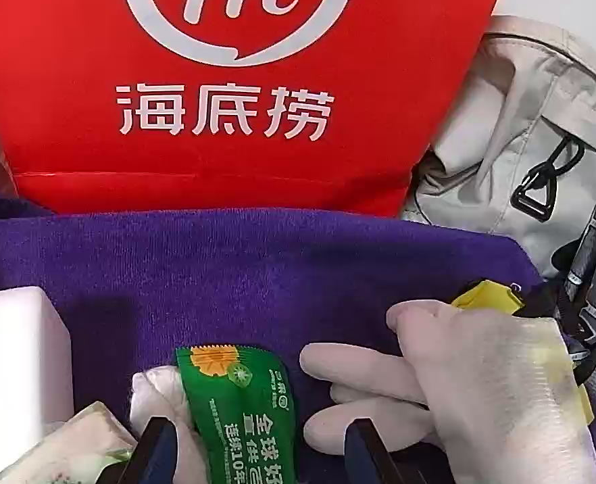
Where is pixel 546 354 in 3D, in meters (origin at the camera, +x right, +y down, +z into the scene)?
(0.135, 0.053, 0.189)

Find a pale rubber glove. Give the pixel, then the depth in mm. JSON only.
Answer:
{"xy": [369, 387], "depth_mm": 176}

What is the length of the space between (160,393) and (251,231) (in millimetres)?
96

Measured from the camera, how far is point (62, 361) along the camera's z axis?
146 millimetres

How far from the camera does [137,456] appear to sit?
0.275 ft

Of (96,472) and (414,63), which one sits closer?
(96,472)

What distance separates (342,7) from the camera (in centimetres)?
15.0

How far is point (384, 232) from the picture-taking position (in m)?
0.24

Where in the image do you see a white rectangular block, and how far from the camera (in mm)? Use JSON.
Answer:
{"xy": [18, 367], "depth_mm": 116}

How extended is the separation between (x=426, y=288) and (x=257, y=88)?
0.504 feet

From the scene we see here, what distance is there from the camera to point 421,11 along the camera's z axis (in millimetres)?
155

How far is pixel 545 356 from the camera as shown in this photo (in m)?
0.19

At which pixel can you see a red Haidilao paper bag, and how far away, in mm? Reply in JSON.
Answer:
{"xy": [248, 22], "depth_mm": 149}

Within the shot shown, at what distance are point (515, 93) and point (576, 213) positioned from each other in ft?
0.33

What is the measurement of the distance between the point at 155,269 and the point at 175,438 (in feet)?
0.38

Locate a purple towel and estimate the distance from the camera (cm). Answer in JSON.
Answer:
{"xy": [255, 272], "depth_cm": 22.3}

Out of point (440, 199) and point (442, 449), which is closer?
point (442, 449)

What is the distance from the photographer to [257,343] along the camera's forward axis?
7.92 inches

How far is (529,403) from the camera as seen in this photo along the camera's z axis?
168 mm

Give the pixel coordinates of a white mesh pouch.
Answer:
[518, 414]

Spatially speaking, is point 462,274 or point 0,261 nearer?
point 0,261

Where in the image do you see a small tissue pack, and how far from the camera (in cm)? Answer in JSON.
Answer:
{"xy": [52, 475], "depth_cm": 8.1}

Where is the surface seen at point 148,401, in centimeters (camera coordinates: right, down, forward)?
(-6.0, 6.3, 14.9)
